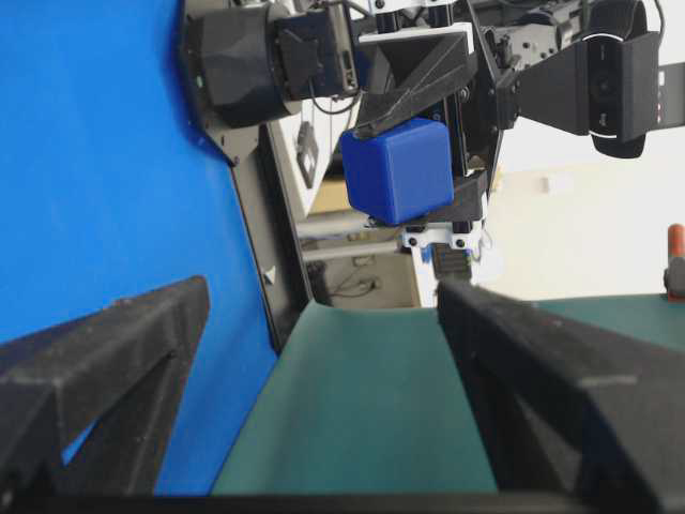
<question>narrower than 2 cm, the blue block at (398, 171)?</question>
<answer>no</answer>
